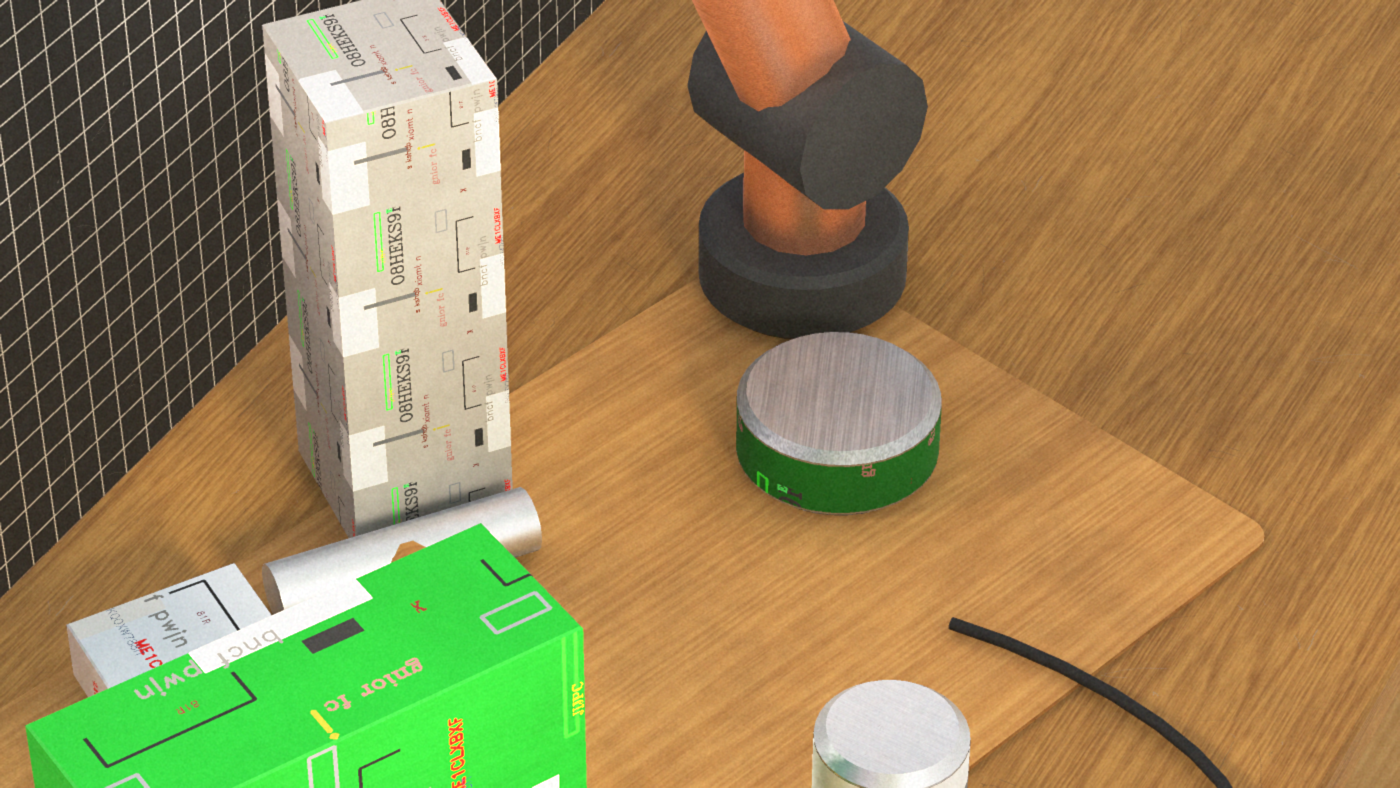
What distance separates the box at column 391, row 257 from the camera? Tell me briefly.
Depth: 1.45 meters.

Can you tell how far the surface at column 835, row 319 is from the camera? Answer in a sentence.
The surface at column 835, row 319 sits about 1.63 meters away.

How far back from the lens is the surface at column 303, row 380? Tell me briefly.
1.54 meters.

Identify whichever of the surface at column 668, row 174 and the surface at column 432, row 541 lies farther from the camera. Tell me briefly.
Looks like the surface at column 668, row 174.

Do you think the surface at column 850, row 703 or the surface at column 953, row 617 is closer to the camera? Answer in a sentence.
The surface at column 850, row 703 is nearer the lens.

